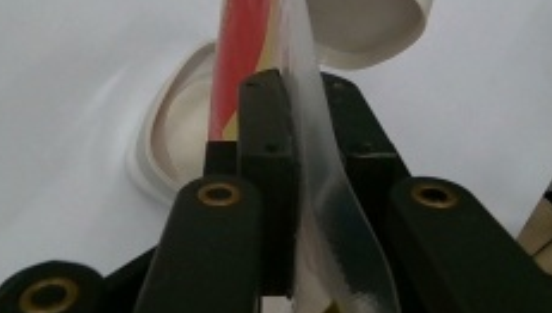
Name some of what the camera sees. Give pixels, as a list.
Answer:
- container [168, 127]

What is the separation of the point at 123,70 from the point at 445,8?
0.242 metres

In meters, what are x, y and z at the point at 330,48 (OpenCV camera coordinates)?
(0.024, -0.049, 0.233)

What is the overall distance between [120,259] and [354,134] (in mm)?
243

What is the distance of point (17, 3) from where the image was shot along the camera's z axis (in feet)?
0.963

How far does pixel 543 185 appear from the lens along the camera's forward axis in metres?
0.406

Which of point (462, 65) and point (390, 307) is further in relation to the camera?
point (462, 65)

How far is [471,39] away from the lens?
15.55 inches

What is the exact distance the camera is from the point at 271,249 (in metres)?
0.088

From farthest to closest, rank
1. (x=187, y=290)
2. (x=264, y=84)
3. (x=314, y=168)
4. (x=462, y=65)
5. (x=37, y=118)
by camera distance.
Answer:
(x=462, y=65), (x=37, y=118), (x=264, y=84), (x=314, y=168), (x=187, y=290)

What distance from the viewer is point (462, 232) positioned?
6.9 cm

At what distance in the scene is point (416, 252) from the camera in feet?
0.223

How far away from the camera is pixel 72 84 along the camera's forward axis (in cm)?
30.1

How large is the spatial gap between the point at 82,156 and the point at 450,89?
26.1 cm

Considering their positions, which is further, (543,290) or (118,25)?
(118,25)

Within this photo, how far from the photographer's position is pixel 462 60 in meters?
0.391

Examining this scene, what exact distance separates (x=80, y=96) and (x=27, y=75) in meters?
0.032

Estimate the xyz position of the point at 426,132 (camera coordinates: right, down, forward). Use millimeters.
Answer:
(106, -18, 377)
